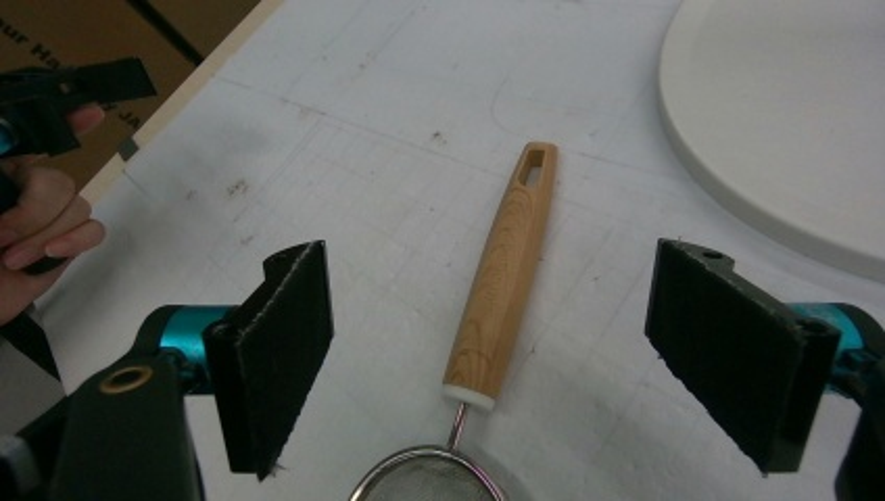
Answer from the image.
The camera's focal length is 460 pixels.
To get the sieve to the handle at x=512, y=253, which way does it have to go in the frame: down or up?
up
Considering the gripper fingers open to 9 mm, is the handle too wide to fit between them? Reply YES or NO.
YES
